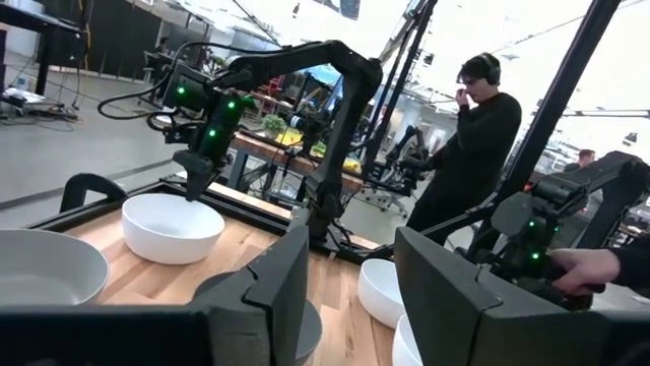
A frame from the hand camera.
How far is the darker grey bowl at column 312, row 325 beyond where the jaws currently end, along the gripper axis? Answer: 22.3 centimetres
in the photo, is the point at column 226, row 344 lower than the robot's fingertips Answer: yes
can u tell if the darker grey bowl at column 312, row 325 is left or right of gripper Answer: left
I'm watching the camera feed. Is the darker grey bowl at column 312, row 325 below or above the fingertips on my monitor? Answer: below
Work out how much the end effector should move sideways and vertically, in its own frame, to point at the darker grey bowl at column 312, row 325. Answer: left: 2.9 centimetres; down: 24.4 centimetres
